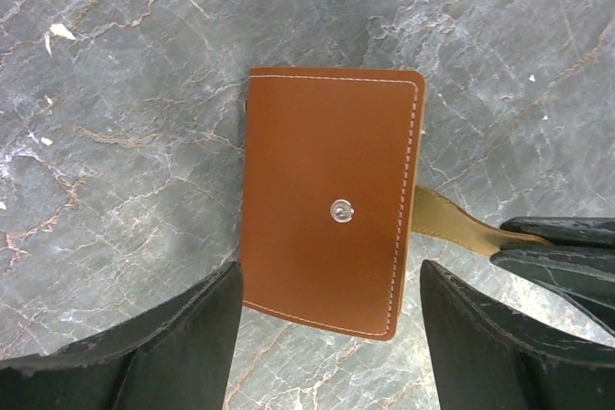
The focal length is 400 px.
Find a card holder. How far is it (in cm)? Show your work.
Pixel: (334, 197)
Edges: (389, 340), (399, 70)
Apparent size = √((399 - 389)² + (340 - 70)²) = 270 px
Real size ≈ 9.9 cm
Distance = focal length · real size / apparent size = 400 · 9.9 / 270 = 14.7 cm
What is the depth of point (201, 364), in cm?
10.1
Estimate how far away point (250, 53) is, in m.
0.171
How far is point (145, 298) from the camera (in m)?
0.180
